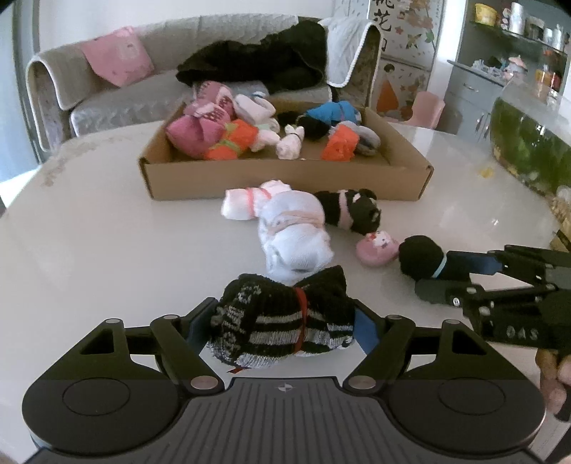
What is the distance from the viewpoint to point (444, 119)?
3.913ft

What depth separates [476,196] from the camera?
340 millimetres

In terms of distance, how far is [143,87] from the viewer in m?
0.954

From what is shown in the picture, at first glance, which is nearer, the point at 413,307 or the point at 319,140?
the point at 413,307

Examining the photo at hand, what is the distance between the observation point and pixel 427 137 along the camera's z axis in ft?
1.644

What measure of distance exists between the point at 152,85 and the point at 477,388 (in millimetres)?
1358

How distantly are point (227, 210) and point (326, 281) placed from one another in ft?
0.414

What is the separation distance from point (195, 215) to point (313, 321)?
17.3cm

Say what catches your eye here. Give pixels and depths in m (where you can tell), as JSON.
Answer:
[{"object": "pink band", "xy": [344, 210]}, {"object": "fish bowl", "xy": [528, 150]}, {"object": "cardboard box", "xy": [286, 178], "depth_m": 0.263}, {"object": "white table", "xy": [107, 250], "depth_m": 0.212}]

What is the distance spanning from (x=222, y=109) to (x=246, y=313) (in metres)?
0.312

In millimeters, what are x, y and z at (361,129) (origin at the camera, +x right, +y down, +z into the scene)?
(110, -162, 345)

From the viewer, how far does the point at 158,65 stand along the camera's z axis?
116.4 centimetres

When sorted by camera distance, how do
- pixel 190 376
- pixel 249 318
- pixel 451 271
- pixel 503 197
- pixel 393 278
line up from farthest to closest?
pixel 503 197 → pixel 393 278 → pixel 451 271 → pixel 249 318 → pixel 190 376

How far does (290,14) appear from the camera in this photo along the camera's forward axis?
1197 mm

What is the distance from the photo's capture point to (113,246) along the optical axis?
21.6 centimetres

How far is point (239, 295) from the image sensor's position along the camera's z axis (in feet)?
0.389

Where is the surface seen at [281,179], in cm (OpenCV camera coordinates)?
(-0.2, -6.4, 26.3)

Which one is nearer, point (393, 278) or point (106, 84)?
point (393, 278)
